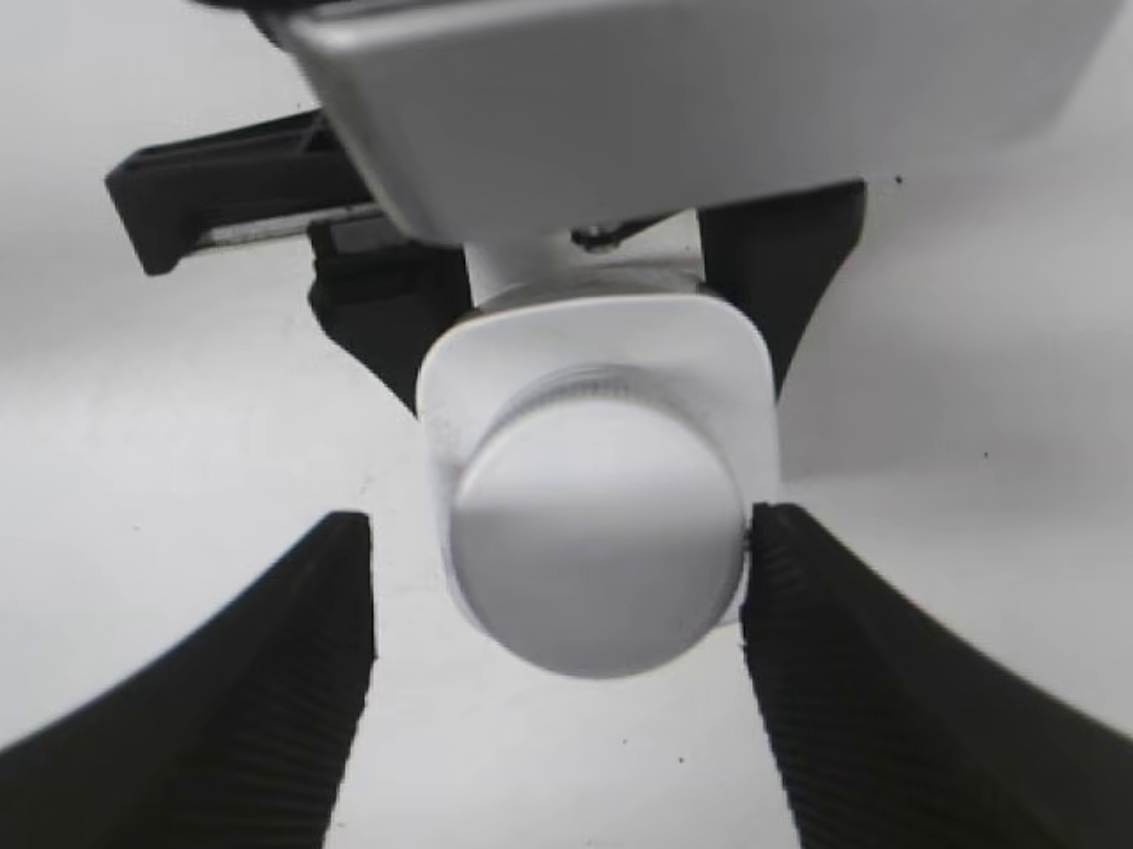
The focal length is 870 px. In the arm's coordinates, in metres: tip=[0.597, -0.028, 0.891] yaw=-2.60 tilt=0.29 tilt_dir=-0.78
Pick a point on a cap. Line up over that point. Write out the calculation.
Cap: pixel (595, 550)
Going straight down, the gripper lands at: (562, 574)
Offset right in the picture ≈ 0.004 m
Offset up in the picture ≈ 0.009 m
Picture right, in the arm's axes = (cos(yaw), sin(yaw)) = (cos(-2.60), sin(-2.60)) = (-0.857, -0.516)
Picture up, in the arm's axes = (-sin(yaw), cos(yaw)) = (0.516, -0.857)
Move = offset right * picture right + offset up * picture up = 0.004 * (-0.857, -0.516) + 0.009 * (0.516, -0.857) = (0.001, -0.010) m
Target = tip + move = (0.597, -0.028) + (0.001, -0.010) = (0.598, -0.038) m
Length of the move = sqrt(0.001^2 + (-0.010)^2) = 0.010 m
Lined up to begin with (within 0.02 m)? 0.010 < 0.02, so yes
